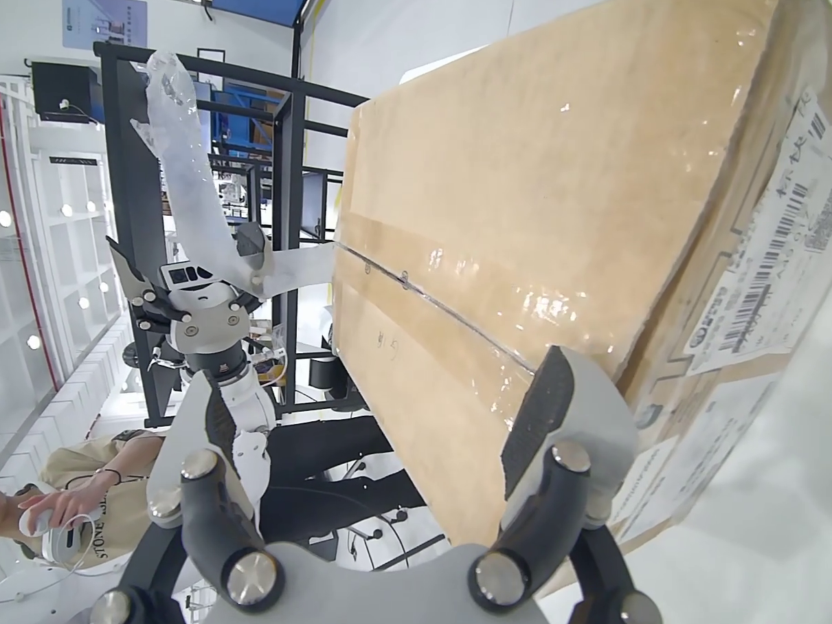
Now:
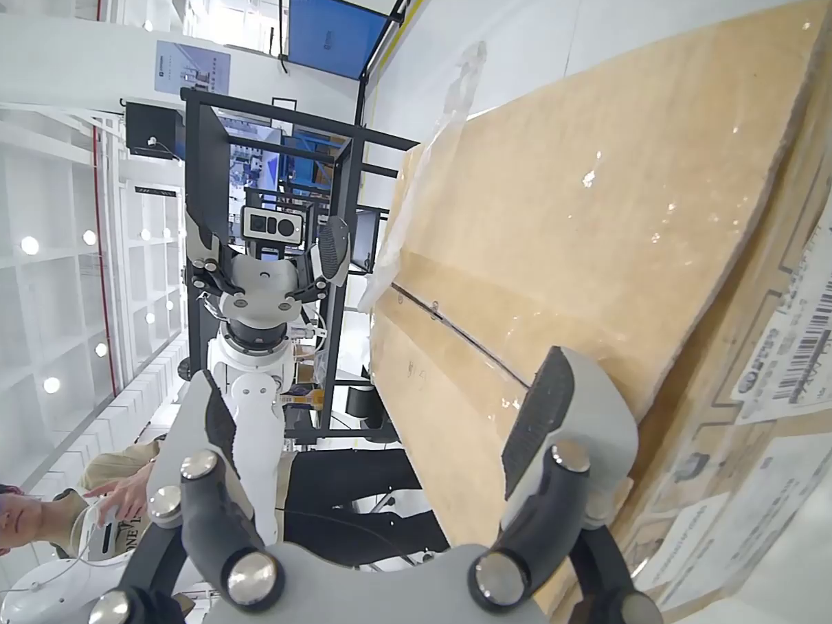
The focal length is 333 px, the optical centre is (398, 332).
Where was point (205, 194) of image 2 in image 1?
[131, 165]
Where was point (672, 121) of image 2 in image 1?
[634, 82]
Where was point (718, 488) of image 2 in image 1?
[669, 433]
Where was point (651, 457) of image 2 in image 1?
hidden
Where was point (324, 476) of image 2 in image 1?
[294, 449]
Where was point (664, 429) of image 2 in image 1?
[624, 386]
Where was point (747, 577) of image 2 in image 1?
[692, 505]
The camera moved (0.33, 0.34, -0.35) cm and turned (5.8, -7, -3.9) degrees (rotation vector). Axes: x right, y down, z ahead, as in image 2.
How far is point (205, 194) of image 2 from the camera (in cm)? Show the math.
Match in image 1: (131, 165)
Lens distortion: too large to triangulate
Depth by eye ~ 71.0 cm
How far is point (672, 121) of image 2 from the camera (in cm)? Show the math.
Match in image 1: (634, 82)
Lens distortion: too large to triangulate
Depth by eye ~ 8.7 cm
